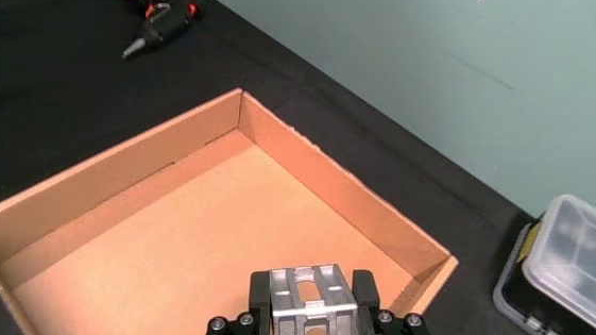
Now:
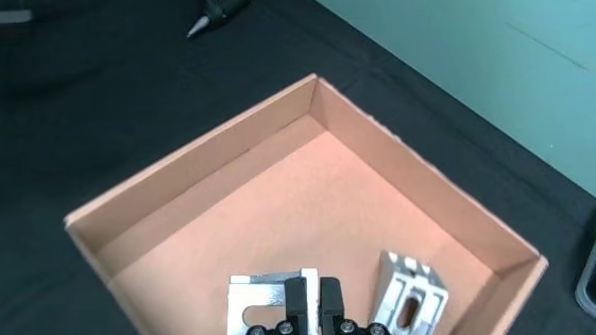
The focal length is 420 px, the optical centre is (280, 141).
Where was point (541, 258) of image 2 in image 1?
[450, 258]
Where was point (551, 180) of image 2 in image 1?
[475, 190]
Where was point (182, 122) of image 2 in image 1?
[108, 137]
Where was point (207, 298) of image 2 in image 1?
[114, 308]
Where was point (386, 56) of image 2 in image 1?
[319, 77]
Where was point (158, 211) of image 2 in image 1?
[72, 222]
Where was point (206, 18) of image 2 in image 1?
[142, 40]
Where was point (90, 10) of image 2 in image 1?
[26, 32]
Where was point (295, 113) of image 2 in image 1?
[223, 127]
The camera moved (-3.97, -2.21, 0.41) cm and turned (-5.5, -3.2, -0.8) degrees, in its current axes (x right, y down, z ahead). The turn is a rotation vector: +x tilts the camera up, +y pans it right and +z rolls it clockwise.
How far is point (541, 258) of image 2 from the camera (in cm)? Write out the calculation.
Same point in image 1: (450, 258)
Lens distortion: small
With the camera's turn undone = (450, 258) rotated by (5.5, 3.2, 0.8) degrees = (472, 220)
Shift in x = 472 − 541 = -69 px
Pixels from centre = 472 − 280 = 192 px
Depth = (focal length × move right − pixels from centre × move ahead) / shift = (420 × (-3.97) − 192 × 0.41) / (-69) = (-1667.4 − 78.72) / (-69) = -1746.12 / (-69) = 25.3 cm
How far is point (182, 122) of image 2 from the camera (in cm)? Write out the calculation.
Same point in image 1: (108, 137)
Lens distortion: small
With the camera's turn undone = (108, 137) rotated by (5.5, 3.2, 0.8) degrees = (134, 95)
Shift in x = 134 − 182 = -48 px
Pixels from centre = 134 − 280 = -146 px
Depth = (focal length × move right − pixels from centre × move ahead) / shift = (420 × (-3.97) − (-146) × 0.41) / (-48) = (-1667.4 − (-59.86)) / (-48) = -1607.54 / (-48) = 33.5 cm
